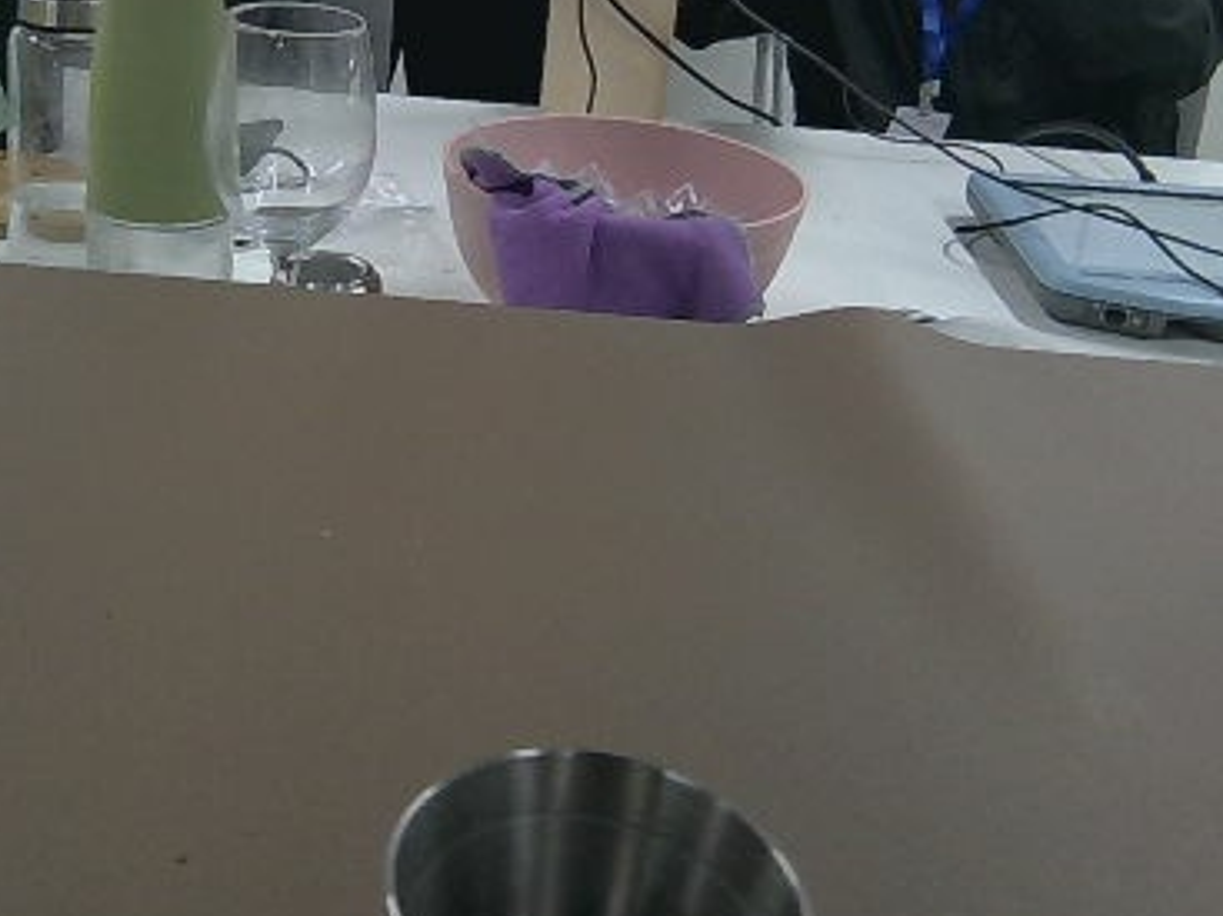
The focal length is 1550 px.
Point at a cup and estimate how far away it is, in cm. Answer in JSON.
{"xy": [574, 894], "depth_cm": 19.4}
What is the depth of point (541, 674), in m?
0.40
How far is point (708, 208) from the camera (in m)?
0.89
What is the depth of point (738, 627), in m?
0.42
